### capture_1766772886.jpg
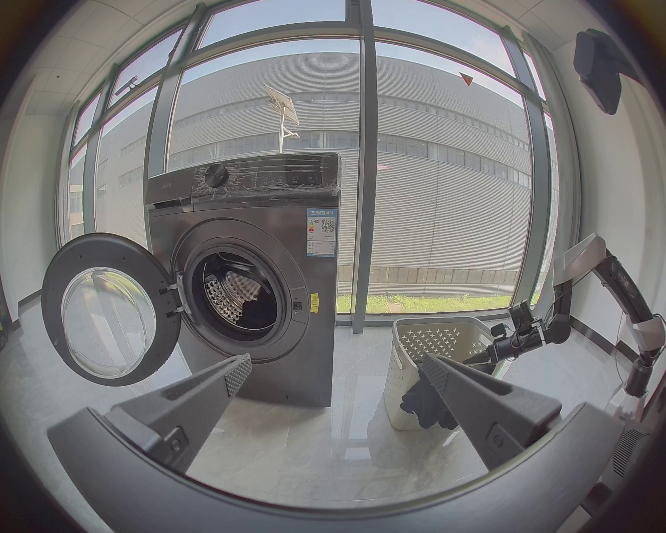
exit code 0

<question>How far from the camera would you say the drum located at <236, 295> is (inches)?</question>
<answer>21.8in</answer>
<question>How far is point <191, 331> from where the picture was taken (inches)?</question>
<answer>19.6in</answer>
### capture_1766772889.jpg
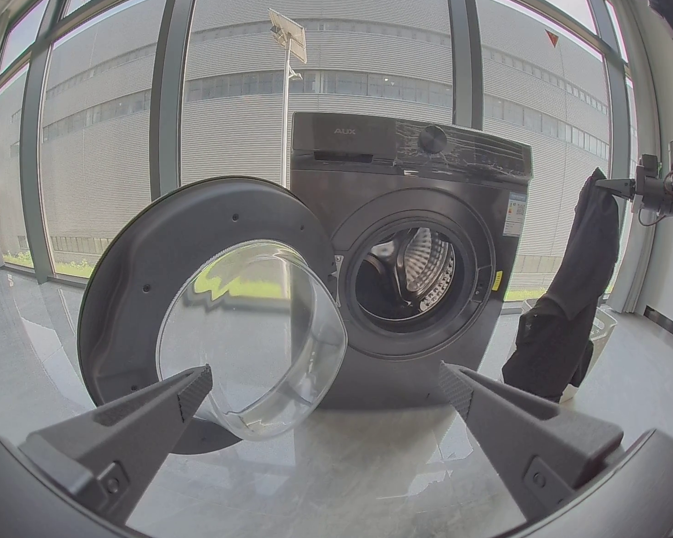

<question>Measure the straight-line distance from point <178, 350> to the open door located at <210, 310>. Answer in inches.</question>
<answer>2.5in</answer>
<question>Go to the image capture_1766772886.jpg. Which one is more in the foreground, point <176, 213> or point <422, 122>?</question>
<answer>point <176, 213></answer>
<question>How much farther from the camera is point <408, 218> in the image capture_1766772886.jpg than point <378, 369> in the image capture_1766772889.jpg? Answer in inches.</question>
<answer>14.4in</answer>
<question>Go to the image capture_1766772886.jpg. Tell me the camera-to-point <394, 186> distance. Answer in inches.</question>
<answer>38.0in</answer>
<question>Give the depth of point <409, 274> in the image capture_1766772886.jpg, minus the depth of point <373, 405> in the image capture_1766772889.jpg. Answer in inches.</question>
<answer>16.1in</answer>
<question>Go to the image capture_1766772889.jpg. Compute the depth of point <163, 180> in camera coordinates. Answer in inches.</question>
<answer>36.6in</answer>
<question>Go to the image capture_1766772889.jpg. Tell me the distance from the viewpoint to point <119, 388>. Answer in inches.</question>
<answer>7.3in</answer>
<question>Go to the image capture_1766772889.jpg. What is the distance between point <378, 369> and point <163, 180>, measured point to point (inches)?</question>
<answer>48.0in</answer>
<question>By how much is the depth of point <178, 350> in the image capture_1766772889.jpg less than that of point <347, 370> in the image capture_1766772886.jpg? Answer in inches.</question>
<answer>22.0in</answer>
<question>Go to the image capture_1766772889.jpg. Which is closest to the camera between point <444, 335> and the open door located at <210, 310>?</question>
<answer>the open door located at <210, 310></answer>
